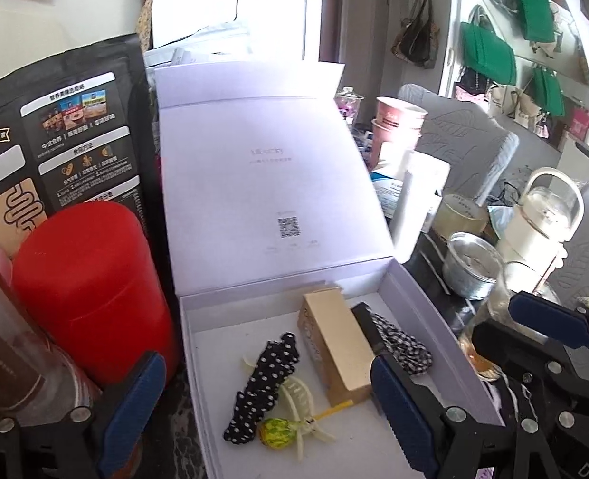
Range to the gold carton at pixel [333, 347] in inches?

8.6

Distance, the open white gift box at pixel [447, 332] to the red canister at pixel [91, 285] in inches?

10.9

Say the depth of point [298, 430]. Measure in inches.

7.2

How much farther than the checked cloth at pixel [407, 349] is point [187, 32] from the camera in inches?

16.2

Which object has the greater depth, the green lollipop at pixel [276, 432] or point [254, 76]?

point [254, 76]

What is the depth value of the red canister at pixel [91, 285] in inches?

5.1

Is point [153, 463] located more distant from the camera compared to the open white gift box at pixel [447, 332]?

No

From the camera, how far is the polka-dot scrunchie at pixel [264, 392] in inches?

7.6

